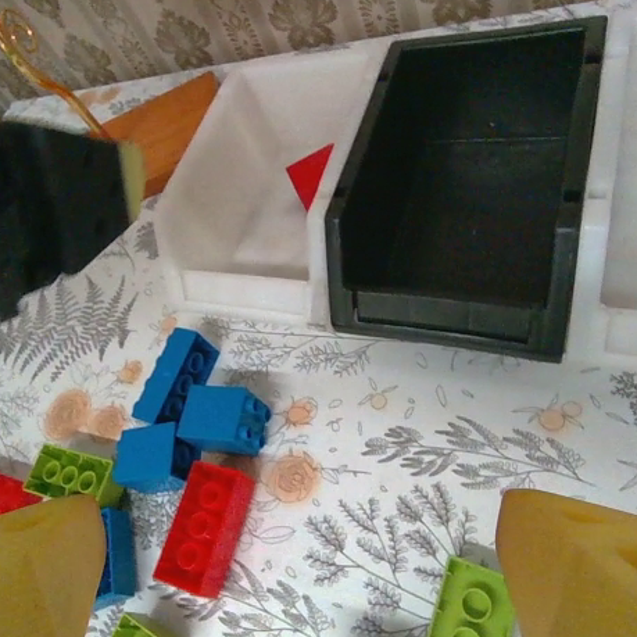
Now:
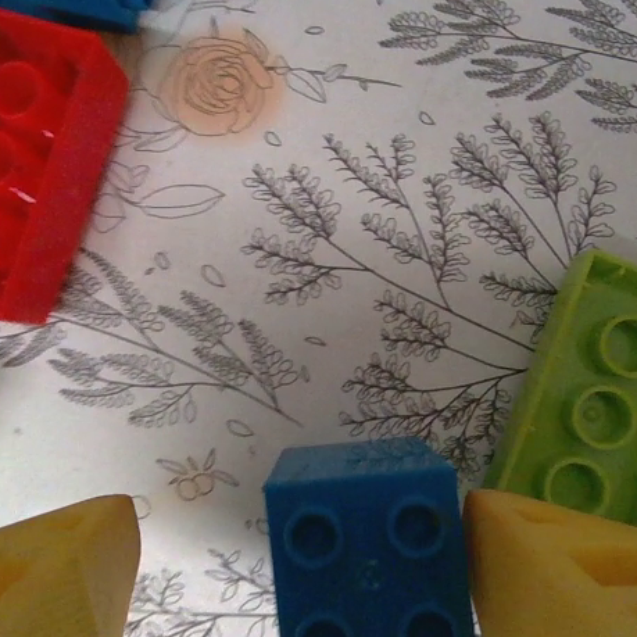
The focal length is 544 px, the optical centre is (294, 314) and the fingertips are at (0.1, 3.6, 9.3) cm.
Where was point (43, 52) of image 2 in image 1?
[220, 476]
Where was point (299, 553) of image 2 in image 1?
out of view
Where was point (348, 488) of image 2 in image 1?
out of view
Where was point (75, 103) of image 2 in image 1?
[233, 495]
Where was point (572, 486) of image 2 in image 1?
out of view
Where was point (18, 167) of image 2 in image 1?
[209, 526]
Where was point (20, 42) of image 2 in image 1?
[212, 473]
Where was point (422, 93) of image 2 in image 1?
[381, 476]
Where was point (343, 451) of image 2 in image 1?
out of view
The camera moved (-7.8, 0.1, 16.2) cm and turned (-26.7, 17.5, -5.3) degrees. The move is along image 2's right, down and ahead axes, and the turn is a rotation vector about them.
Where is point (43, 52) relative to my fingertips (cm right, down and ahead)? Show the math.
Match in image 1: (220, 476)
Lens distortion: small
Corrected for the turn = (220, 476) rotated by (26.7, -17.5, 5.3) degrees = (35, 202)
Parallax in y = 202 - 52 = 150 px
Pixels from centre = 202 - 314 = -112 px
Depth = (focal length * move down - pixels from centre * move ahead) / parallax = (544 * 0.1 - (-112) * 16.2) / 150 = (54.4 - (-1814.4)) / 150 = 1868.8 / 150 = 12.5 cm
Right of the camera ≈ -5.8 cm
Down from the camera ≈ -6.1 cm
From the fingertips = (right, down, depth) - fingertips = (-5.8, -6.1, 12.5) - (0.1, 3.6, 9.3) = (-5.9, -9.7, 3.2) cm
Would closing now pinch that exact spot? no
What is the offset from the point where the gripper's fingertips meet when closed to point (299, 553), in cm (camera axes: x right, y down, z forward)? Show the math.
Match in image 1: out of view, so can't triangulate
Estimated depth ≈ 8.6 cm
Right of the camera = (x - centre x) * depth / focal length = (299 - 294) * 8.6 / 544 = 0.1 cm
Down from the camera = (y - centre y) * depth / focal length = (553 - 314) * 8.6 / 544 = 3.8 cm
From the fingertips = (right, down, depth) - fingertips = (0.1, 3.8, 8.6) - (0.1, 3.6, 9.3) = (0.0, 0.2, -0.7) cm
Would closing now pinch that exact spot? yes
